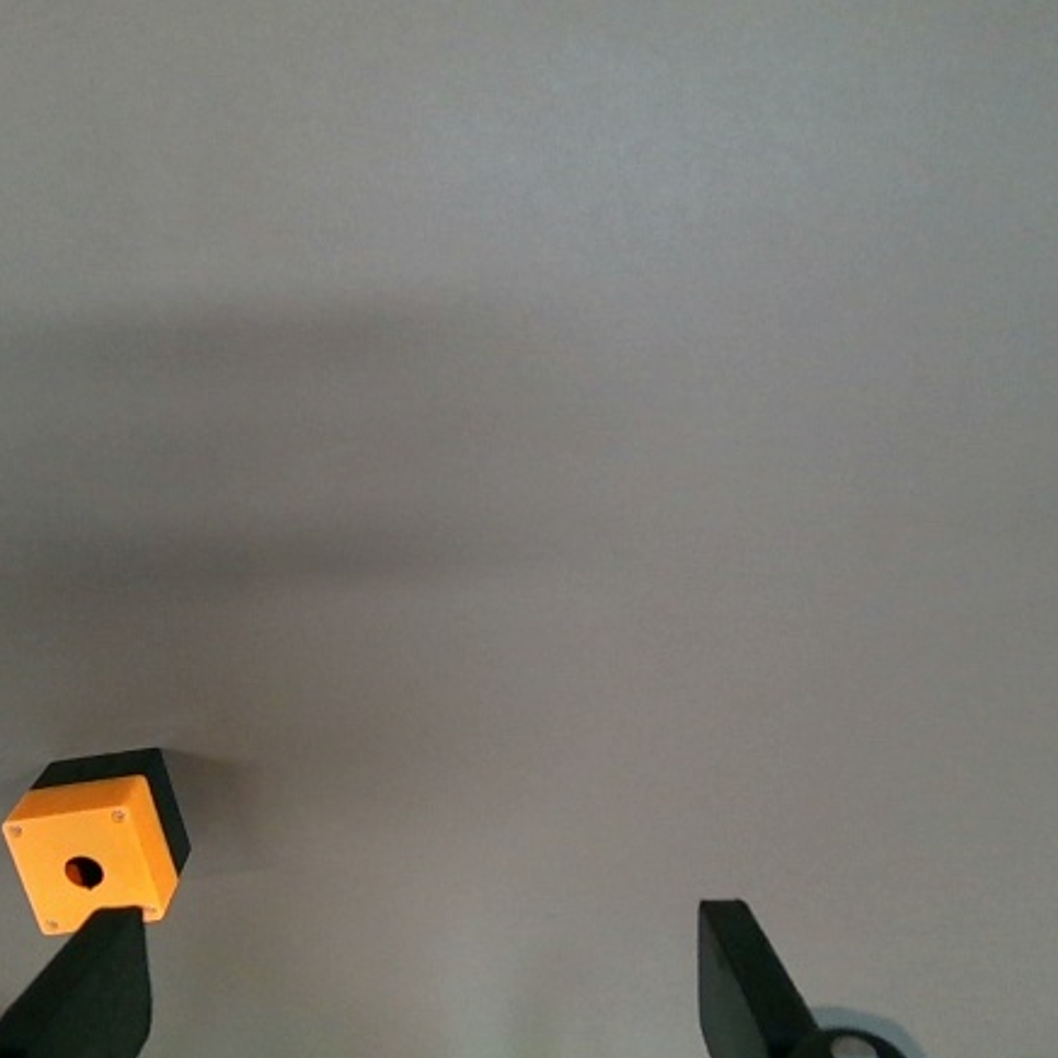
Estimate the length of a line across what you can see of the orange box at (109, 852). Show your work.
Physical size ≈ 8.3 cm
Edge pixels: (15, 865), (168, 844)
Apparent size = √((168 − 15)² + (865 − 844)²) = 154 px
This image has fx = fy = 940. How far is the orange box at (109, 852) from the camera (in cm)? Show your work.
Distance = focal length × physical size / apparent size = 940 × 8.3 / 154 = 50.7 cm
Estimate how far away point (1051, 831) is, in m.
0.604
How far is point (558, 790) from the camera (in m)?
0.585
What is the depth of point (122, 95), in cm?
44.5
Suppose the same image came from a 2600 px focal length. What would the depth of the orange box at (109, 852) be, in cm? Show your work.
Distance = focal length × physical size / apparent size = 2600 × 8.3 / 154 = 140.1 cm
